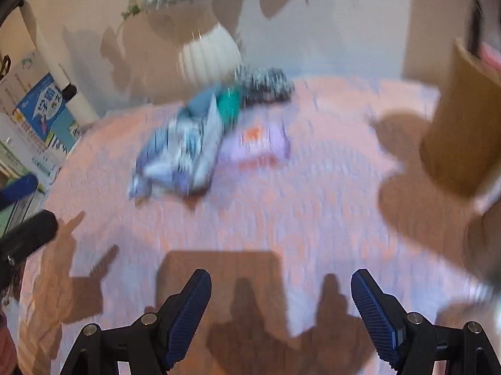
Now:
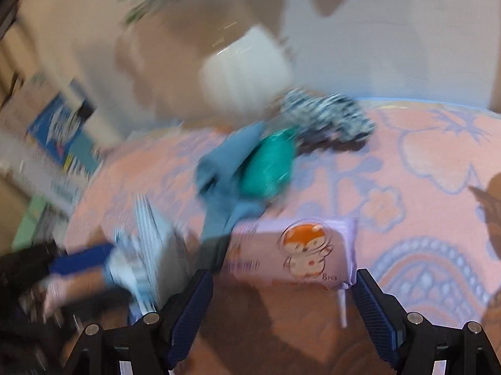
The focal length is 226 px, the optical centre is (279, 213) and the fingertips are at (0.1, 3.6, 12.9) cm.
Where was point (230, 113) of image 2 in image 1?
[195, 86]
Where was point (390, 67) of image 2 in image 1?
[316, 52]
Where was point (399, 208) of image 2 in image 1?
[310, 128]
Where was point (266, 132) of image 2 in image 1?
[222, 91]
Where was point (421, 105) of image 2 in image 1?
[338, 76]
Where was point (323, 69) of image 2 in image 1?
[268, 55]
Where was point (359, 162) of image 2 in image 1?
[284, 109]
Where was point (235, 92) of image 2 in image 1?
[201, 71]
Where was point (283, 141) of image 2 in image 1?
[234, 97]
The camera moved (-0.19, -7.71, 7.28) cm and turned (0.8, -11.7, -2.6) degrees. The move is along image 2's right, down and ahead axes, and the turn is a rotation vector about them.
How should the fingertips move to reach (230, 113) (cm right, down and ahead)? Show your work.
In image 1: (195, 86)
Lens distortion: too large to triangulate
Estimated depth ~ 20.4 cm
Right of the camera ~ -4.9 cm
Down from the camera ~ -9.9 cm
Offset = (right, down, depth) - fingertips = (-4.9, -9.9, 20.4) - (0.1, 3.6, 12.9) = (-5.0, -13.5, 7.5) cm
Would closing now pinch that exact spot? no
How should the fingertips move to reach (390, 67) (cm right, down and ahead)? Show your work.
In image 1: (316, 52)
Lens distortion: too large to triangulate
Estimated depth ~ 19.5 cm
Right of the camera ~ 12.7 cm
Down from the camera ~ -16.8 cm
Offset = (right, down, depth) - fingertips = (12.7, -16.8, 19.5) - (0.1, 3.6, 12.9) = (12.6, -20.4, 6.6) cm
Would closing now pinch that exact spot? no
